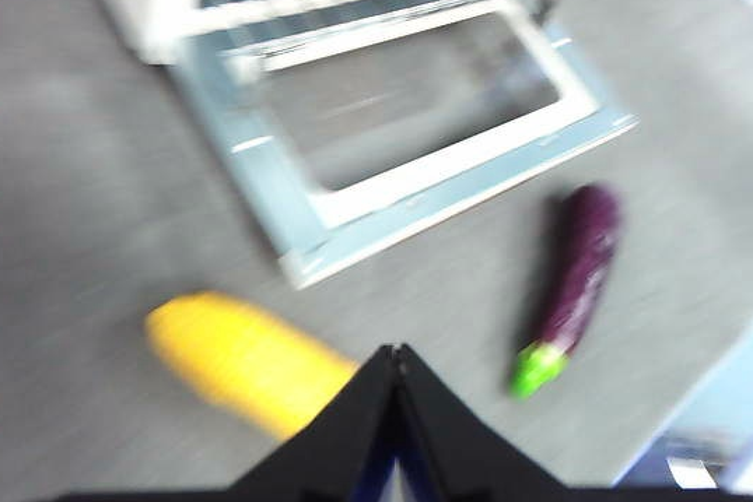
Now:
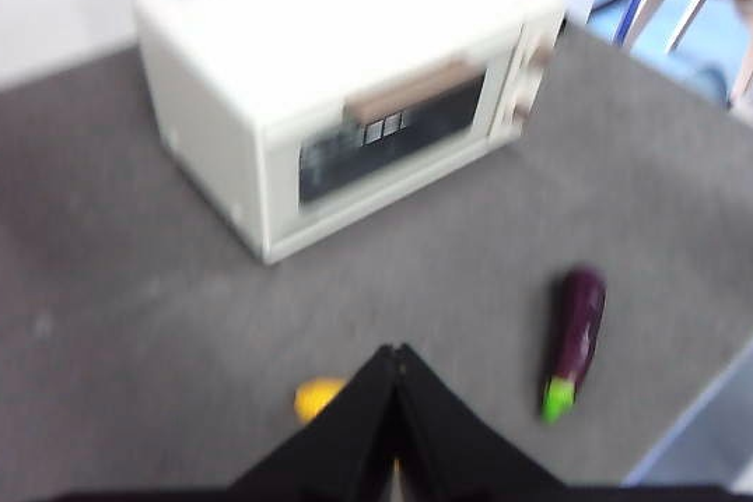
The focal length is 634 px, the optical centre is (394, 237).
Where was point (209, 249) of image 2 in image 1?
[49, 26]
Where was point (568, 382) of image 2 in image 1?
[556, 348]
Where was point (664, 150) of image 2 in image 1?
[704, 53]
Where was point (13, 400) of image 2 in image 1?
out of view
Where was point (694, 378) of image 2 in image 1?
[695, 360]
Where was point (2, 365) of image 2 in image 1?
out of view
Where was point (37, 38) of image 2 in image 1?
out of view
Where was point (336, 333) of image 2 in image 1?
[242, 213]
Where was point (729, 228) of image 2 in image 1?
out of view
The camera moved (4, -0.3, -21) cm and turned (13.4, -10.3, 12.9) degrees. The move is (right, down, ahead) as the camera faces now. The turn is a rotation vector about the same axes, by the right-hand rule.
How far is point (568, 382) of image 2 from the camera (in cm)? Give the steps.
Same point in image 1: (556, 348)
Lens distortion: small
Corrected for the turn = (556, 348) rotated by (-13.4, 10.3, -12.9) degrees = (743, 464)
Parallax in x = 743 - 568 = 175 px
Pixels from centre = 743 - 394 = 349 px
Depth = (focal length * move right - pixels from centre * move ahead) / parallax = (634 * 4 - 349 * (-21)) / 175 = (2536 - (-7329)) / 175 = 9865 / 175 = 56.4 cm
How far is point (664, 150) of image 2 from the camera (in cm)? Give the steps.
Same point in image 1: (704, 53)
Lens distortion: small
Corrected for the turn = (704, 53) rotated by (-13.4, 10.3, -12.9) degrees = (800, 115)
Parallax in x = 800 - 664 = 136 px
Pixels from centre = 800 - 394 = 406 px
Depth = (focal length * move right - pixels from centre * move ahead) / parallax = (634 * 4 - 406 * (-21)) / 136 = (2536 - (-8526)) / 136 = 11062 / 136 = 81.3 cm
